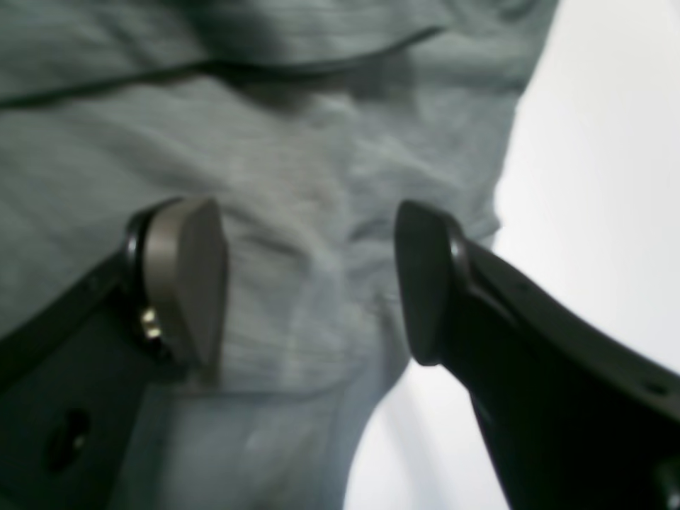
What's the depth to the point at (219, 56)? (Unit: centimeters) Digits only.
12.9
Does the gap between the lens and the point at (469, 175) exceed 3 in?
yes
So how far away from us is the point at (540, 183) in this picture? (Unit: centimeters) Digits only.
22.6
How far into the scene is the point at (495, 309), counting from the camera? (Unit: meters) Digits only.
0.076
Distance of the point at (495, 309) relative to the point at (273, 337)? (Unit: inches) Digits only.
3.4
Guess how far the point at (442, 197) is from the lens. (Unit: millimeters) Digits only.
183
